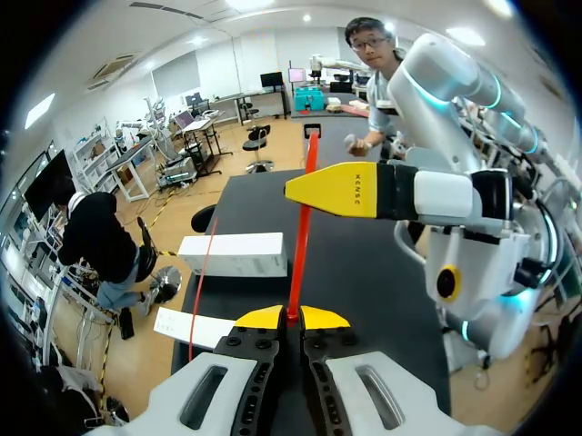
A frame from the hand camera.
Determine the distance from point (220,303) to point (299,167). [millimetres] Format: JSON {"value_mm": 2274}
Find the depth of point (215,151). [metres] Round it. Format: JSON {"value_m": 3.15}
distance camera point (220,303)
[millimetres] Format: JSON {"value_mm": 450}
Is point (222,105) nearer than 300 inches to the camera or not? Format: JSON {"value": true}
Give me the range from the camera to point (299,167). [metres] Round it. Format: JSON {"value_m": 2.49}
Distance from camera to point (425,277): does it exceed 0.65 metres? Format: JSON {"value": false}
